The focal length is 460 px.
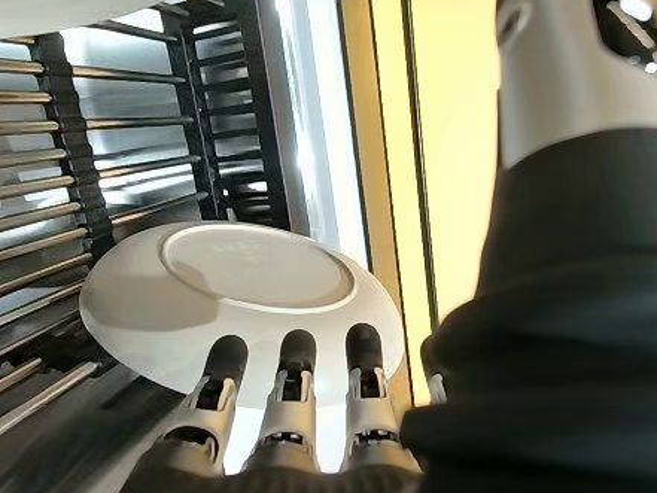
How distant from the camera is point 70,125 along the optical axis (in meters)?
0.274

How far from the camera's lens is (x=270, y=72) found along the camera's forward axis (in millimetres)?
350

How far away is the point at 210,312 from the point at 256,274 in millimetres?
55

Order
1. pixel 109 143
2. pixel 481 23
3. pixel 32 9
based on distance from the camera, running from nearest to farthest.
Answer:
1. pixel 32 9
2. pixel 109 143
3. pixel 481 23

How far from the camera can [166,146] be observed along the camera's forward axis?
1.129 feet

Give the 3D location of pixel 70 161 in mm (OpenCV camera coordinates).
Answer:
(-154, -51, 272)

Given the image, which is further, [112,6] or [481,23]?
[481,23]

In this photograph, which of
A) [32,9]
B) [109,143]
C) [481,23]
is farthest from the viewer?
[481,23]

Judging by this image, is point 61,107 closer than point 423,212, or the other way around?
point 61,107

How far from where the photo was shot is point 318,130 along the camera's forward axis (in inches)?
16.05

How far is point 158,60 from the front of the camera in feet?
1.108

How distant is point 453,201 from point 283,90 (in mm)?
225

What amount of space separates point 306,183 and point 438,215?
0.580ft

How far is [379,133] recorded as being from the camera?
19.25 inches

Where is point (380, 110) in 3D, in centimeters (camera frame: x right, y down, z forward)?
(5.6, -14.6, 48.2)

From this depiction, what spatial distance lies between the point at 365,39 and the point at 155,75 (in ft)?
0.734

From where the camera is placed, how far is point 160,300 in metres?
0.225

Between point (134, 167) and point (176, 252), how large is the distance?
0.093 metres

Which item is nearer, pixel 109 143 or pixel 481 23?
pixel 109 143

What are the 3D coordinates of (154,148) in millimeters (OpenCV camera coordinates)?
(-128, -73, 335)

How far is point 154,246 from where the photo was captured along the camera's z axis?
0.868 ft

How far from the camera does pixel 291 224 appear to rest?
368 mm

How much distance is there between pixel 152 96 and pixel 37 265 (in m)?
0.155
